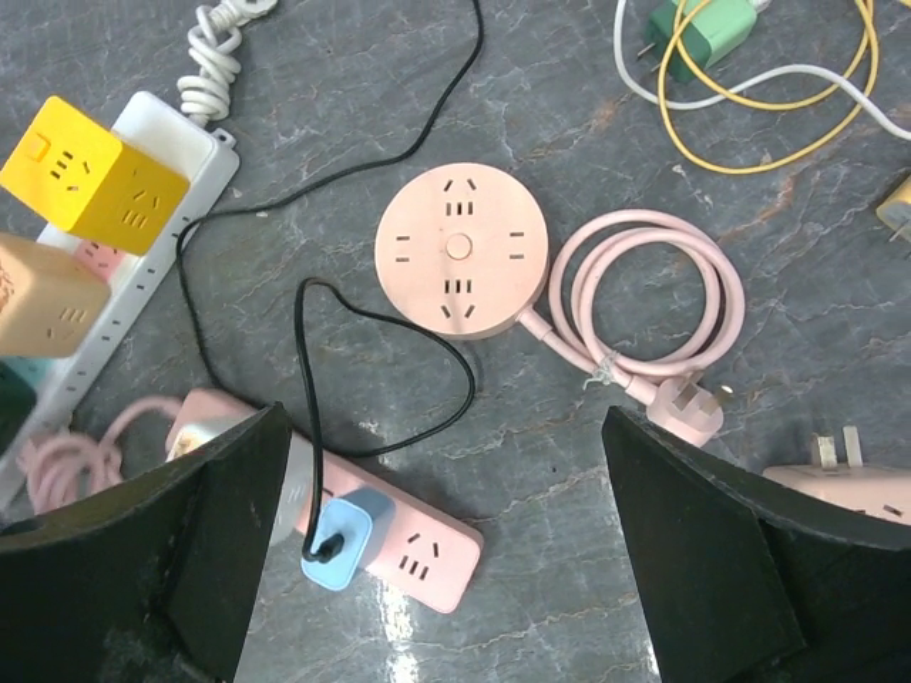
(1) Express, in the camera's frame, the shift needed to bring the white adapter at [869, 490] to the location of the blue plug at [362, 512]: left/right, up/down, forward/back. In centimetres, please. No need to be exact. Count right and up and forward as positive. Answer in JSON.
Solution: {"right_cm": -23, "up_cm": -2, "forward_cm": 3}
(2) is the white adapter left or right of the pink power strip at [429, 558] in this picture? Answer in JSON.
Solution: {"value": "right"}
(3) Assuming the round socket stays put, should the blue plug at [362, 512] be carried down or up in the picture to reach it? Answer in JSON.
Solution: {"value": "up"}
(4) The yellow plug at [90, 184] is where the white adapter has to end up. Which way does it move, left or right? Answer in JSON.
Solution: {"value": "left"}
(5) Getting the round socket to the white adapter means moving it which way on screen, right or left? Answer in JSON.
Solution: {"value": "right"}
(6) Is the pink power strip located up or down from the round socket, as seen in the picture? Answer in JSON.
Solution: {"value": "down"}
(7) vertically in the picture, does the white adapter go down or up to reach the yellow plug at [90, 184]? Answer in JSON.
Solution: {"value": "up"}
(8) After a forward step of 30 cm, would the gripper's fingertips sit short of the yellow plug at [90, 184]? Answer in JSON.
Solution: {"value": false}
